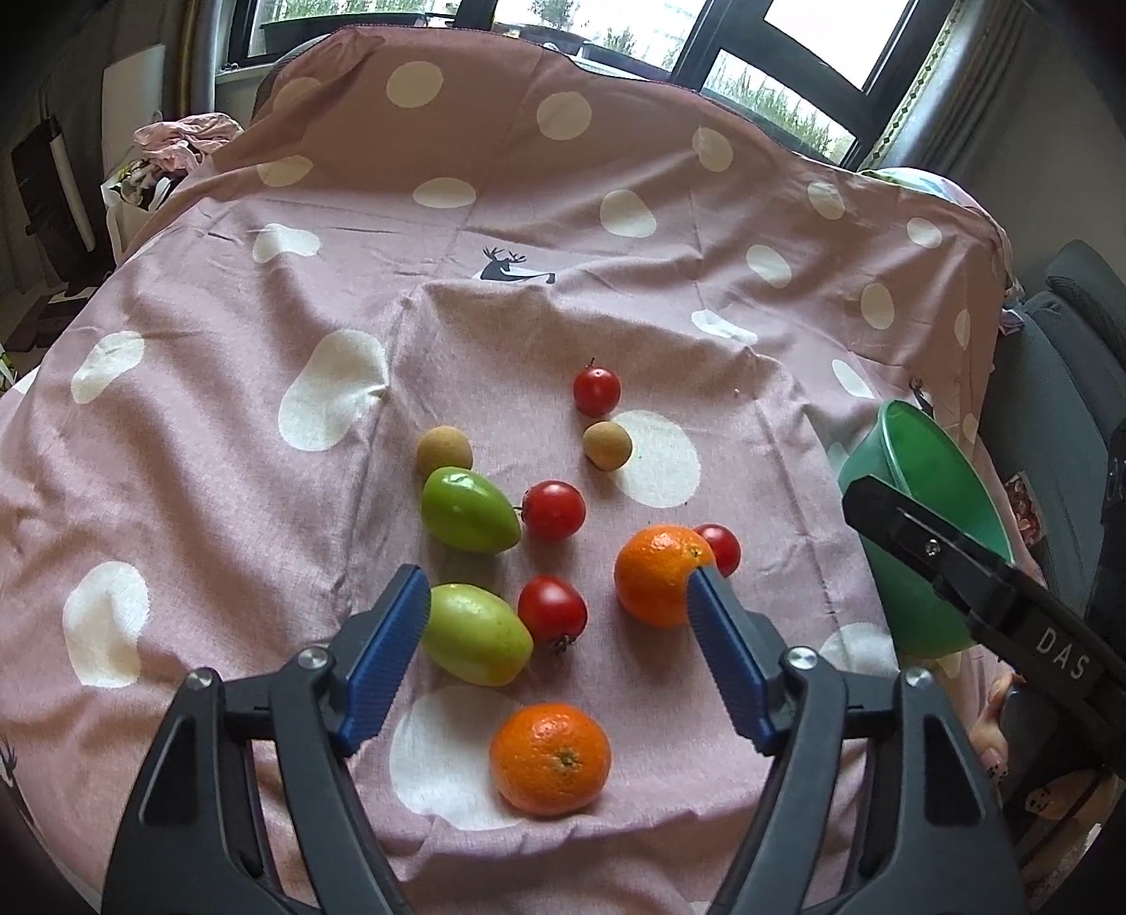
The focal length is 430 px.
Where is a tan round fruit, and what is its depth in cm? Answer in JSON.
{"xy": [443, 450], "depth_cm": 19.1}
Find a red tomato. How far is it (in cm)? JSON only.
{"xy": [553, 609], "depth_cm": 16.1}
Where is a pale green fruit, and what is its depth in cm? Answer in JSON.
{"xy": [475, 633], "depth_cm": 13.6}
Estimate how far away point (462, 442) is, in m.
0.197
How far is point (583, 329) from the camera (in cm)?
26.7
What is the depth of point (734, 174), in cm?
45.0
